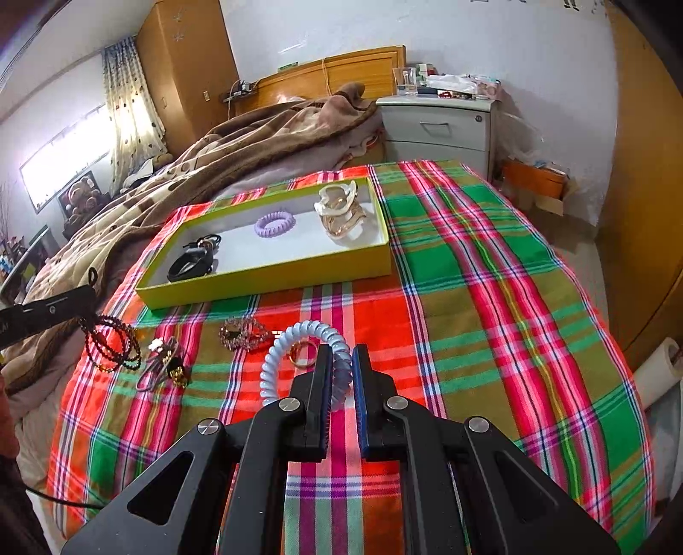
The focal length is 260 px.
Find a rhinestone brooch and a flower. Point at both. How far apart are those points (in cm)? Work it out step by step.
Rhinestone brooch: pixel (241, 333), depth ≈ 19.3 cm
Flower: pixel (164, 368), depth ≈ 17.8 cm
Offset in the image plane ≈ 7.8 cm
Depth offset = 19.3 - 17.8 = 1.5 cm
Straight-line distance = √(offset in the image plane² + depth offset²) = √(7.8² + 1.5²) = 7.9 cm
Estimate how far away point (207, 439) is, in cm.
5.9
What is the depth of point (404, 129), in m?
0.783
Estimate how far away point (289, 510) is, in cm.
10.3
